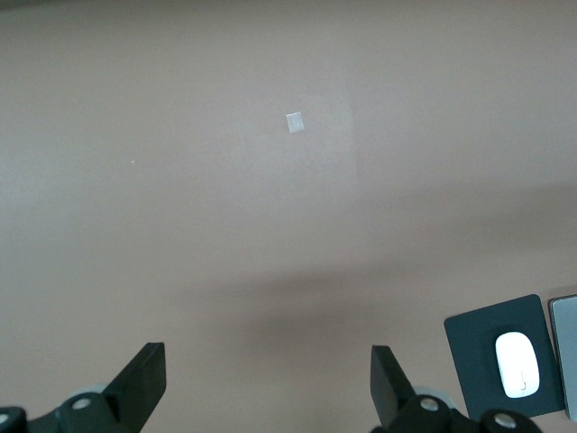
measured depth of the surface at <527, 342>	56.3 centimeters
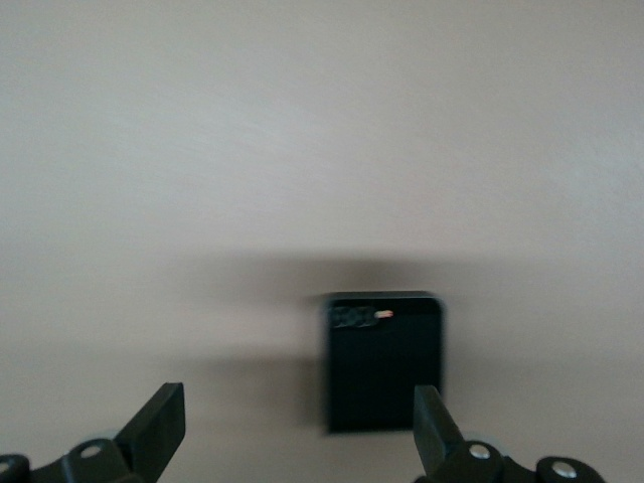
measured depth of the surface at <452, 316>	23.8 centimeters
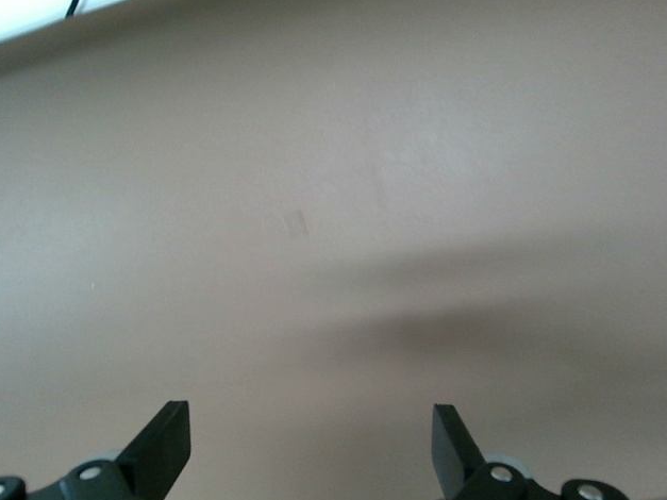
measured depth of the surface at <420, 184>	41.4 centimeters
